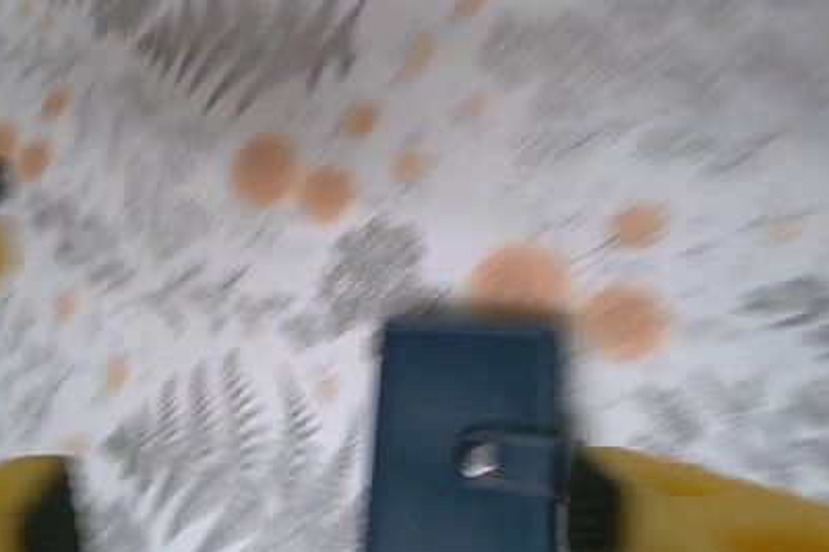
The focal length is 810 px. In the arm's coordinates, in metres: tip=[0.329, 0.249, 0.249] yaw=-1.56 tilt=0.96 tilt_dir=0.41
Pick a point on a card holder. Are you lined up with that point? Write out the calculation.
Card holder: pixel (466, 466)
Going straight down, the gripper lands at: (646, 513)
Error right in the image: about -0.057 m
Error up in the image: about 0.018 m
Image right, in the arm's axes = (cos(yaw), sin(yaw)) = (cos(-1.56), sin(-1.56)) = (0.011, -1.000)
Image up, in the arm's axes = (-sin(yaw), cos(yaw)) = (1.000, 0.011)
Move = error right * image right + error up * image up = -0.057 * (0.011, -1.000) + 0.018 * (1.000, 0.011) = (0.017, 0.057) m
Target = tip + move = (0.329, 0.249) + (0.017, 0.057) = (0.346, 0.306) m
Length of the move = sqrt(0.017^2 + 0.057^2) = 0.059 m
Lined up (within 0.02 m)? 0.059 >= 0.02, so no
